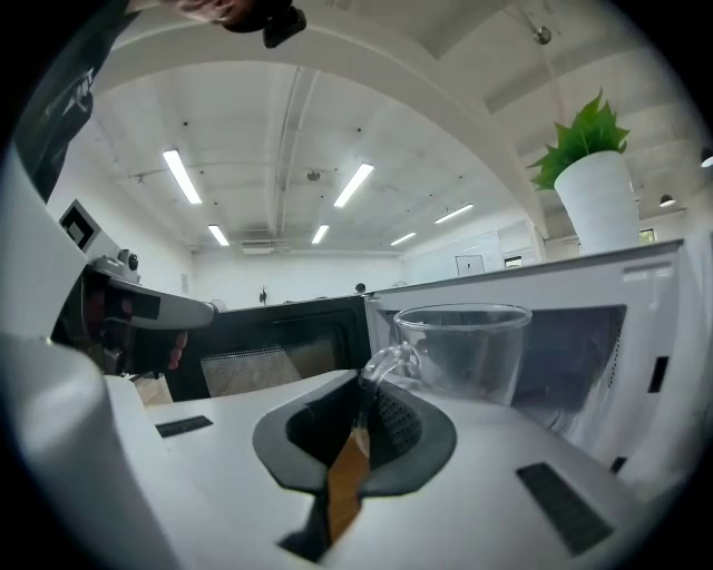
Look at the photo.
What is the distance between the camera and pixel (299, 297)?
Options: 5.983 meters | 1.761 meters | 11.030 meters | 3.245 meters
5.983 meters
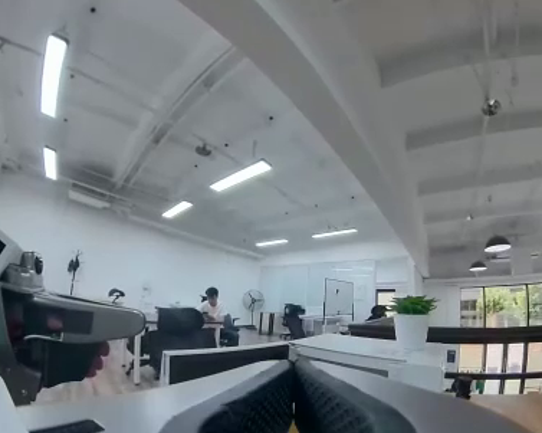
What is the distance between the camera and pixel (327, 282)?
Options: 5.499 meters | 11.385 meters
5.499 meters
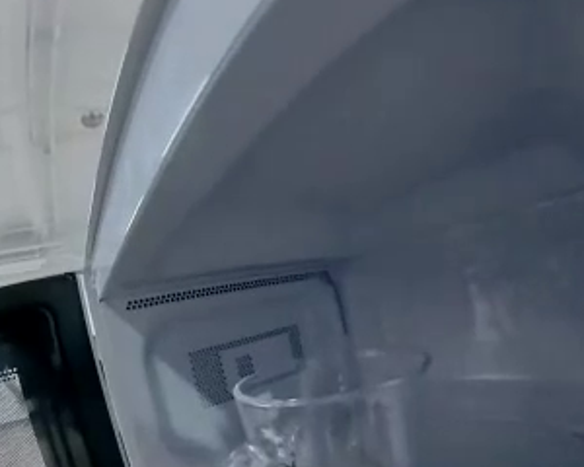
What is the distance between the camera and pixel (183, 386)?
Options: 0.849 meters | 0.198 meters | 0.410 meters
0.198 meters
